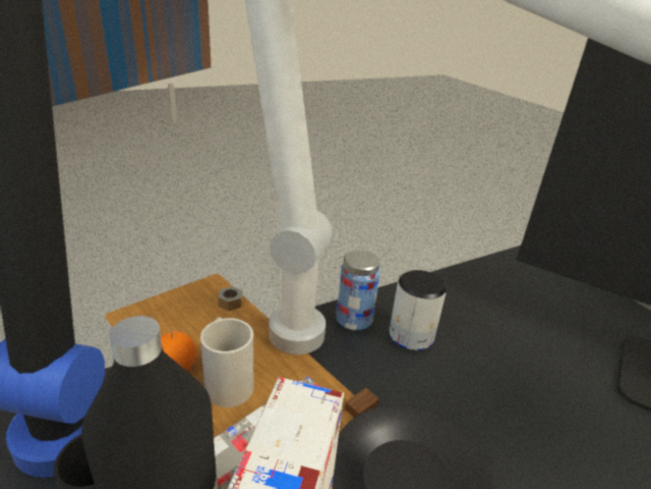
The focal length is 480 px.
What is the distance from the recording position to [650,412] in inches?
27.02

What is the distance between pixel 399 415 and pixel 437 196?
2.401 meters

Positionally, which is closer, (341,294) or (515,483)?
(515,483)

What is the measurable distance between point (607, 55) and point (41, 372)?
76.5cm

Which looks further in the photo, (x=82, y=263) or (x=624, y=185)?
(x=82, y=263)

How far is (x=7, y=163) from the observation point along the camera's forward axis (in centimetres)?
41.7

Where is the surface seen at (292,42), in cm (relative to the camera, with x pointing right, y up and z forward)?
(-3.8, 23.1, 54.8)

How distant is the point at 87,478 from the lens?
0.498m

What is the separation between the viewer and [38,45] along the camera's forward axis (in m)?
0.408

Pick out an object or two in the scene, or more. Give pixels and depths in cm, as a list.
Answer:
- can (417, 309): 71.7 cm
- nut (230, 299): 80.8 cm
- jar (357, 289): 74.5 cm
- block (361, 402): 64.3 cm

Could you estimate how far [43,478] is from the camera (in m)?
0.538

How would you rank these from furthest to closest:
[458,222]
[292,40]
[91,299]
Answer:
[458,222] → [91,299] → [292,40]

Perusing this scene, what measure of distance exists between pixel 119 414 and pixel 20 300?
0.234m

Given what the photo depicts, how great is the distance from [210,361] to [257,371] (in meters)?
0.114

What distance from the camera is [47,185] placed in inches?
17.53

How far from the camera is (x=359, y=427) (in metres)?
0.606

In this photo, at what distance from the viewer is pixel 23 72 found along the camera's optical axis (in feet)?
1.319

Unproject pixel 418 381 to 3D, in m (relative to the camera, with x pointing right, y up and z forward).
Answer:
(0.137, -0.202, 0.705)
